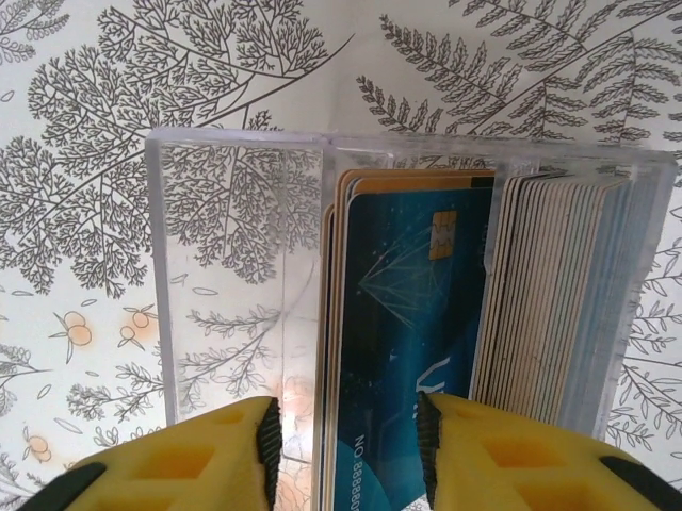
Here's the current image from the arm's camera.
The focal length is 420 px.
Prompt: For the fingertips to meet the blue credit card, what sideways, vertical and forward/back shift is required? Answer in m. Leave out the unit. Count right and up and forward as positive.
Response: (+0.01, +0.04, +0.01)

